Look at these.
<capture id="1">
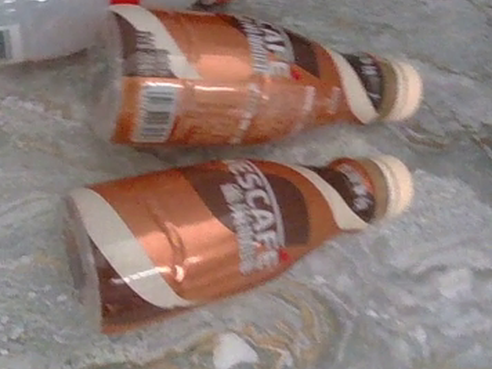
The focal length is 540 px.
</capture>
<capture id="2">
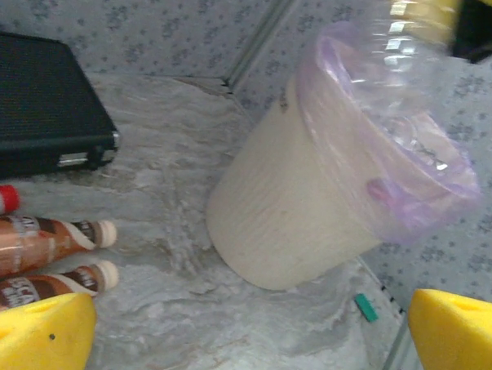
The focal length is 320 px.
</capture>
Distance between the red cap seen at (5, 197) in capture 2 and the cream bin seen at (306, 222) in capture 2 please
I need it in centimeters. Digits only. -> 33.0
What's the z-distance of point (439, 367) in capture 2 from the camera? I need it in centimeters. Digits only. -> 7.9
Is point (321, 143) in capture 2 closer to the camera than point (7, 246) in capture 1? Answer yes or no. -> No.
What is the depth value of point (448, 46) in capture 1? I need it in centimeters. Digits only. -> 33.2
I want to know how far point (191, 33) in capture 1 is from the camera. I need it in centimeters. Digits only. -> 21.3
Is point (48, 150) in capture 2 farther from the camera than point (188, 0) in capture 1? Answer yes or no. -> Yes.
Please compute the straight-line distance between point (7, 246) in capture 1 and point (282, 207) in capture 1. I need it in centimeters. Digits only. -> 12.1
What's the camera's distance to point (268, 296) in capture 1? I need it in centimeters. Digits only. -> 26.7
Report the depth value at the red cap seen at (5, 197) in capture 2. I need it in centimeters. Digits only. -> 33.7
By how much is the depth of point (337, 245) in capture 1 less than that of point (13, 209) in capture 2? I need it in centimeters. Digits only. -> 6.5
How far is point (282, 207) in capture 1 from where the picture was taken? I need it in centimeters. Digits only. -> 21.7
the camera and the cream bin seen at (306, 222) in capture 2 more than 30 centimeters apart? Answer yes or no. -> Yes.
